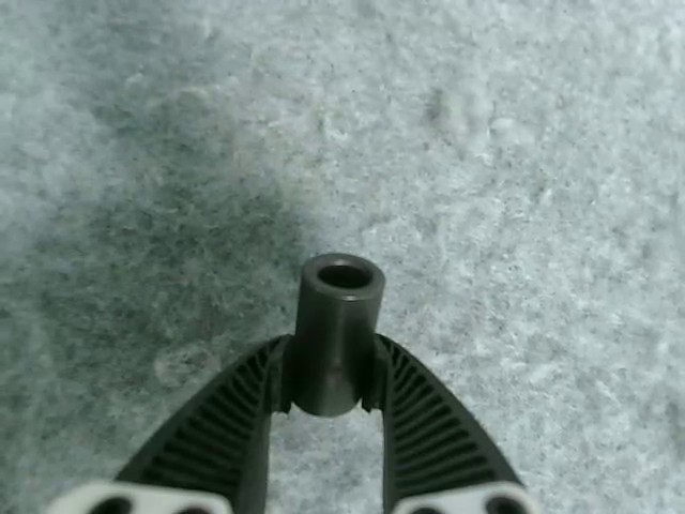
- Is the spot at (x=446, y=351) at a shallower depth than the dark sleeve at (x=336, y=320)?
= no
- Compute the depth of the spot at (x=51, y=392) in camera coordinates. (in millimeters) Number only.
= 133
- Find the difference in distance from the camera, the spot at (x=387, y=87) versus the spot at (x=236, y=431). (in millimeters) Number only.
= 88
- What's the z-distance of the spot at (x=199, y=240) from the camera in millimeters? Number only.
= 151
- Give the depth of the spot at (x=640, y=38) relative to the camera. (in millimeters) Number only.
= 208
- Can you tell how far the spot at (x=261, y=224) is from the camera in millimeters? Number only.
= 156
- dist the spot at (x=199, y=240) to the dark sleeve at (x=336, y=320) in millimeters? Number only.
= 66
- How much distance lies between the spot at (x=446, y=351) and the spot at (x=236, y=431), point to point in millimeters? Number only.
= 86
